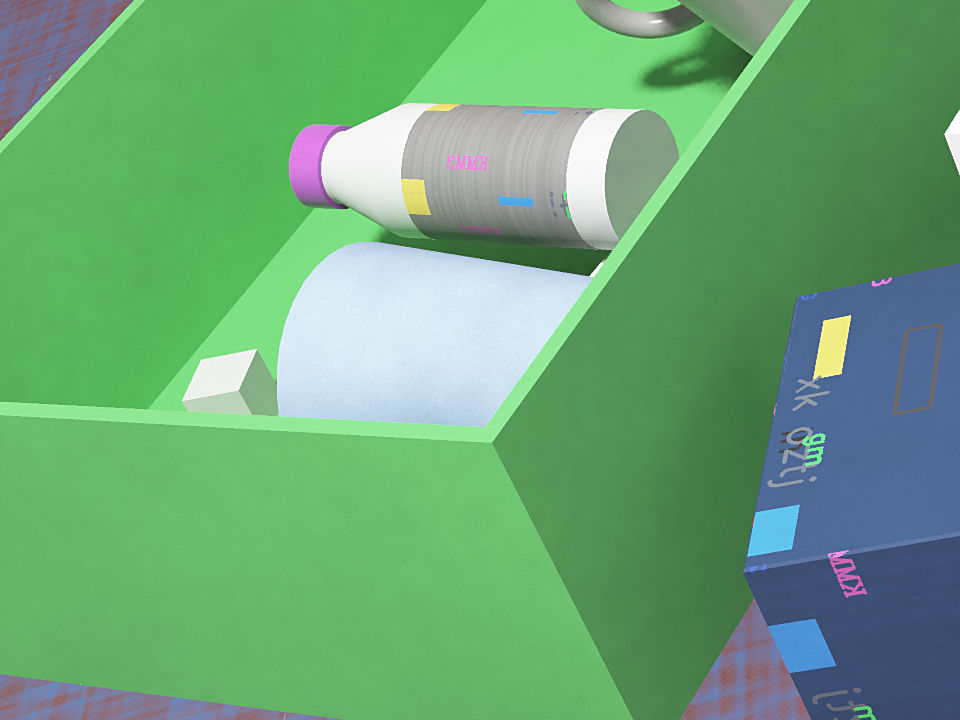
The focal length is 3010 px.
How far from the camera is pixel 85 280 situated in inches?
42.35

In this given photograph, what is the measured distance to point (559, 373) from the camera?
80.7 cm

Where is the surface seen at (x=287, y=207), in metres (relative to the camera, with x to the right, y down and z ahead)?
(-0.074, -0.059, 1.160)

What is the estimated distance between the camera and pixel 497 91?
3.899 ft

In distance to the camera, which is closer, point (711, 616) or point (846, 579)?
point (846, 579)

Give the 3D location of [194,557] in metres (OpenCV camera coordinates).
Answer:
(-0.085, 0.059, 0.897)

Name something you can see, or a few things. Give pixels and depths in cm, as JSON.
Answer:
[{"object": "bottle", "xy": [490, 171], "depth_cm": 100.5}]

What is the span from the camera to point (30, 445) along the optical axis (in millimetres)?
901

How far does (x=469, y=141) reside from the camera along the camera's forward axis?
1013 millimetres

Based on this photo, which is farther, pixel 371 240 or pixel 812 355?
pixel 371 240

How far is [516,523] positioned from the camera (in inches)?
31.61

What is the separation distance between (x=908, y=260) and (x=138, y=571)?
260 millimetres

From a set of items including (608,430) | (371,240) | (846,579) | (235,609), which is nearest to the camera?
(846,579)

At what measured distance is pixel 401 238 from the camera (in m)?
1.127

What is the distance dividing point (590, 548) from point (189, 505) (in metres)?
0.129

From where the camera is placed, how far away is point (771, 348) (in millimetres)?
889

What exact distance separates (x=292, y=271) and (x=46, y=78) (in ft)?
0.933

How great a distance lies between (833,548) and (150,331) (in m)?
0.398
